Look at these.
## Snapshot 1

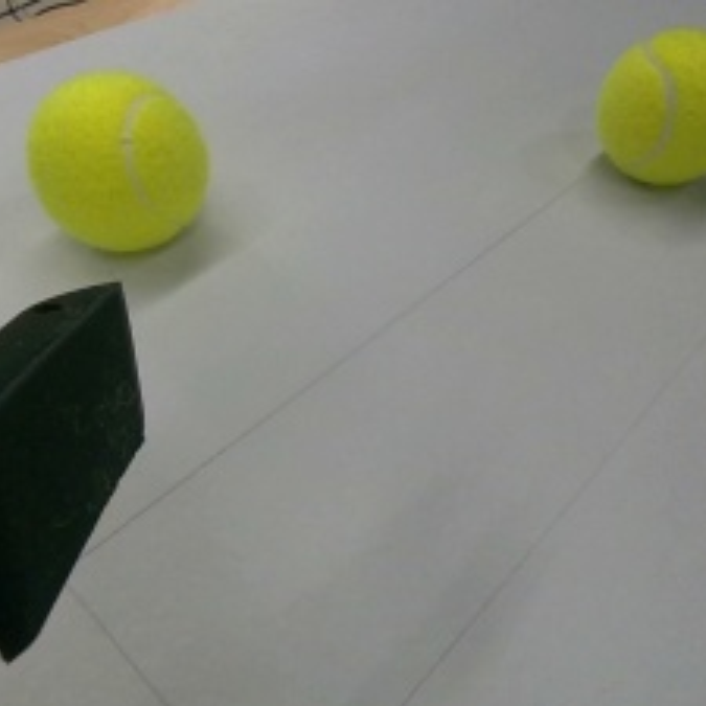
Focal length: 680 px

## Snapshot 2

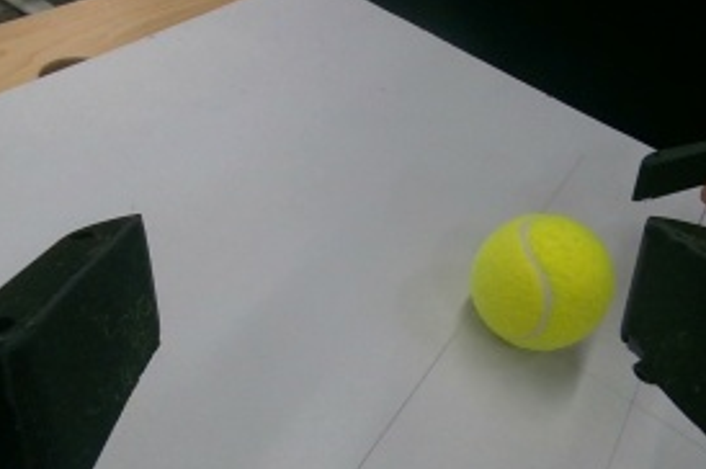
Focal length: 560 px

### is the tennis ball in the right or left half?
Right

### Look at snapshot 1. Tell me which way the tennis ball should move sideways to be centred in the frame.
Right

